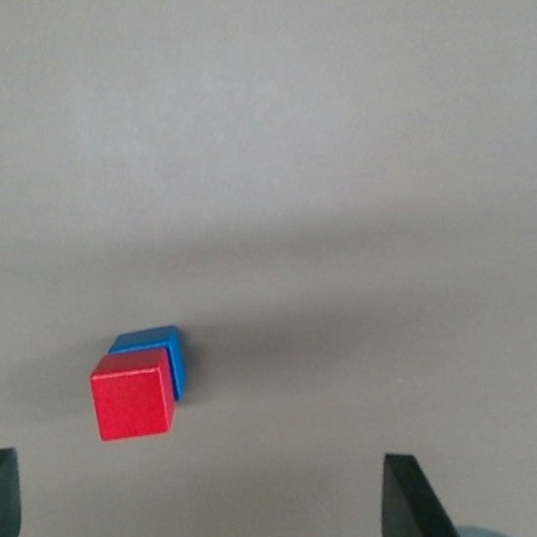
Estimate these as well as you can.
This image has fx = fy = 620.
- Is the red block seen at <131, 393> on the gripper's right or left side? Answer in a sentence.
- Relative to my fingers, the red block seen at <131, 393> is on my left.
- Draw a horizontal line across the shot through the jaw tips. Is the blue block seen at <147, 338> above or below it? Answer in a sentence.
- The blue block seen at <147, 338> appears above the jaw tips in the shot.
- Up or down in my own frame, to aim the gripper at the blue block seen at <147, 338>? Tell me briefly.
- It's down in the gripper's frame.
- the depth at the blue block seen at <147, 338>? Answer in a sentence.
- The camera is separated from the blue block seen at <147, 338> by 0.492 m.
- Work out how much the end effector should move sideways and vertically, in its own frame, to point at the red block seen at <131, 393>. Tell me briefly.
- Move 0.066 m to the left and 0.075 m down.
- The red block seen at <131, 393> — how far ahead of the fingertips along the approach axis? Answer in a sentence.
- Depth-wise, along the approach, the red block seen at <131, 393> lies in front of the fingers by 0.253 m.
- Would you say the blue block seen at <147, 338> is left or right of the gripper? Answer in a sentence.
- Horizontally, the blue block seen at <147, 338> is offset from the gripper to the left.
